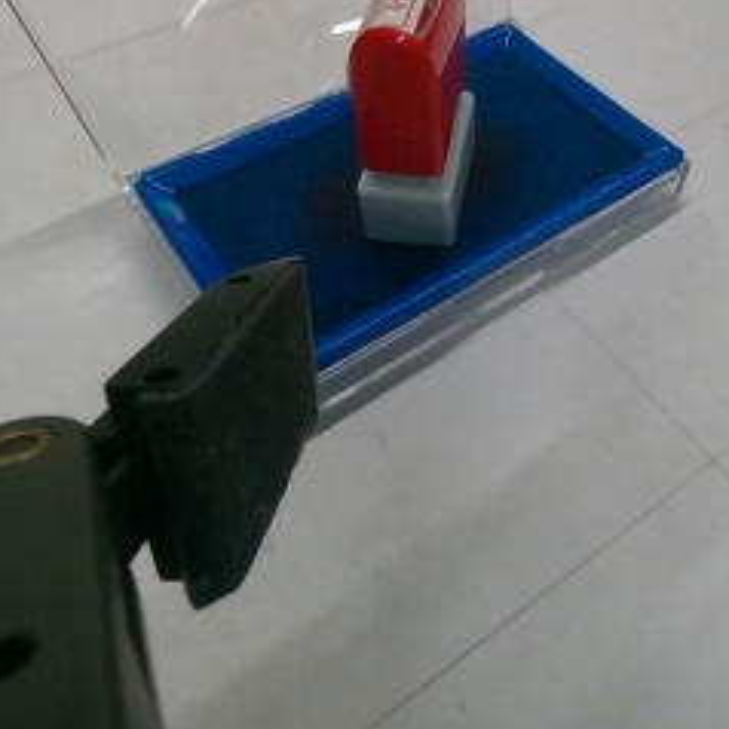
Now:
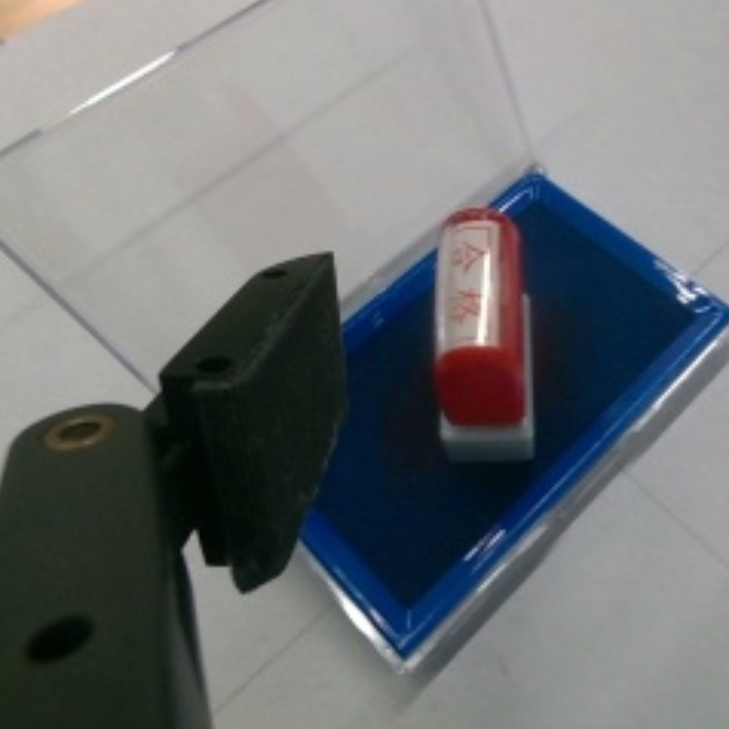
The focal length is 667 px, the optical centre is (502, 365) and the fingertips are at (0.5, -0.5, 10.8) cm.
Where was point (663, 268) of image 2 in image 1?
[620, 114]
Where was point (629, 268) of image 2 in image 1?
[586, 110]
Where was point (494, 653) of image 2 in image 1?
[375, 429]
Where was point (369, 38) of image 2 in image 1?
out of view
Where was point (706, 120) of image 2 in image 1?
[690, 27]
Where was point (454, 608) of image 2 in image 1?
[332, 364]
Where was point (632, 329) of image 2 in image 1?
[579, 157]
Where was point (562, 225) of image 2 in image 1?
[528, 71]
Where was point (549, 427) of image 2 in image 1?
[475, 222]
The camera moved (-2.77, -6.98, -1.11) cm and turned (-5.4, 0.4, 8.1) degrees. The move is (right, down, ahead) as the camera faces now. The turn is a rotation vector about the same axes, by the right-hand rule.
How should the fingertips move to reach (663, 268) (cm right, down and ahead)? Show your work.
Match in image 1: (620, 114)
Lens distortion: small
Without the rotation = (620, 114) rotated by (5.4, -0.4, -8.1) degrees = (578, 25)
Parallax in y = 25 − 268 = -243 px
Pixels from centre = 25 − 365 = -340 px
Depth = (focal length × move down − pixels from centre × move ahead) ÷ parallax = (667 × (-6.98) − (-340) × (-1.11)) ÷ (-243) = (-4655.66 − 377.4) ÷ (-243) = -5033.06 ÷ (-243) = 20.7 cm
Right of the camera = (x − centre x) × depth ÷ focal length = (663 − 502) × 20.7 ÷ 667 = 5.0 cm
Down from the camera = (y − centre y) × depth ÷ focal length = (268 − 365) × 20.7 ÷ 667 = -3.0 cm
Offset = (right, down, depth) − fingertips = (5.0, -3.0, 20.7) − (0.5, -0.5, 10.8) = (4.5, -2.5, 9.9) cm
Between the fingers? no
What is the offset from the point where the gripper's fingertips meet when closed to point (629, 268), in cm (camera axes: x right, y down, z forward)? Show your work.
Match in image 1: (586, 110)
Lens distortion: small
Without the rotation = (586, 110) rotated by (5.4, -0.4, -8.1) degrees = (542, 26)
Parallax in y = 26 − 268 = -242 px
Pixels from centre = 26 − 365 = -339 px
Depth = (focal length × move down − pixels from centre × move ahead) ÷ parallax = (667 × (-6.98) − (-339) × (-1.11)) ÷ (-242) = (-4655.66 − 376.29) ÷ (-242) = -5031.95 ÷ (-242) = 20.8 cm
Right of the camera = (x − centre x) × depth ÷ focal length = (629 − 502) × 20.8 ÷ 667 = 4.0 cm
Down from the camera = (y − centre y) × depth ÷ focal length = (268 − 365) × 20.8 ÷ 667 = -3.0 cm
Offset = (right, down, depth) − fingertips = (4.0, -3.0, 20.8) − (0.5, -0.5, 10.8) = (3.5, -2.5, 10.0) cm
Between the fingers? no
